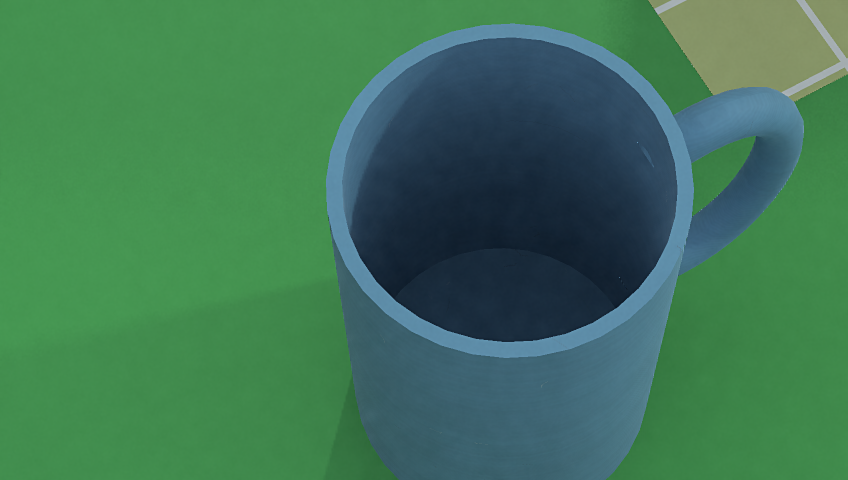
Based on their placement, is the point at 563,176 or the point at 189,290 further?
the point at 189,290

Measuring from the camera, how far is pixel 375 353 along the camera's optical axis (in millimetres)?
406

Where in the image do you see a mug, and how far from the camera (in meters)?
(526,245), 0.490 meters

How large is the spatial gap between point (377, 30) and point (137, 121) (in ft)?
0.21

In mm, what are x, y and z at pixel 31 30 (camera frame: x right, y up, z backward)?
(-98, 53, -523)

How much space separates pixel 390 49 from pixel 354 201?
0.377 ft

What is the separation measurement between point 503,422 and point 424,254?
84mm

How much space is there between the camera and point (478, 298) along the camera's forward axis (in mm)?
488

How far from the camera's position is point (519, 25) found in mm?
400

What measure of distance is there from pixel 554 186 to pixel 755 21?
0.09 metres

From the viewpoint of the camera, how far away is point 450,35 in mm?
399

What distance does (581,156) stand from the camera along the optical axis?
436 mm

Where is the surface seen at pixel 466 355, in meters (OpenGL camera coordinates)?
(0.008, -0.021, -0.375)

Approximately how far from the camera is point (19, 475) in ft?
1.57

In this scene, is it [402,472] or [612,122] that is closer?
[612,122]

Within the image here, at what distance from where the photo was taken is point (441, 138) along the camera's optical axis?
0.43 meters

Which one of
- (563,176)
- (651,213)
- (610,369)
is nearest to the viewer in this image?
(610,369)

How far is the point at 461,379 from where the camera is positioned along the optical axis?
0.39 m
